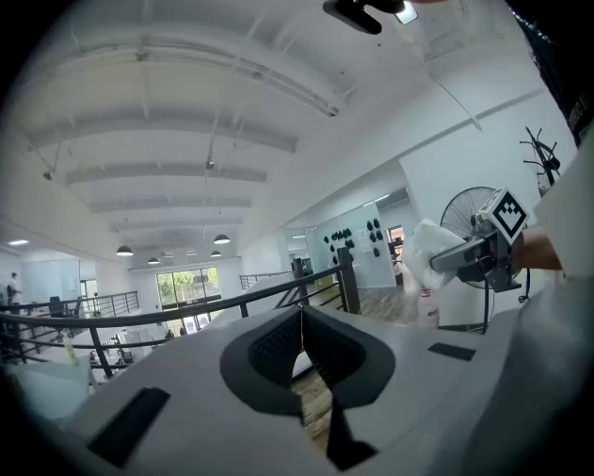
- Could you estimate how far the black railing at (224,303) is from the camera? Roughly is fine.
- Its depth is about 4ft.
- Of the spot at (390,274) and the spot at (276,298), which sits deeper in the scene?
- The spot at (390,274) is deeper.
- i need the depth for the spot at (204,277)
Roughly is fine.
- I'd say 21ft.
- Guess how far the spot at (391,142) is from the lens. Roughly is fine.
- It's 4ft away.
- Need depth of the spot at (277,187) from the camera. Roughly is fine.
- Close to 11ft.
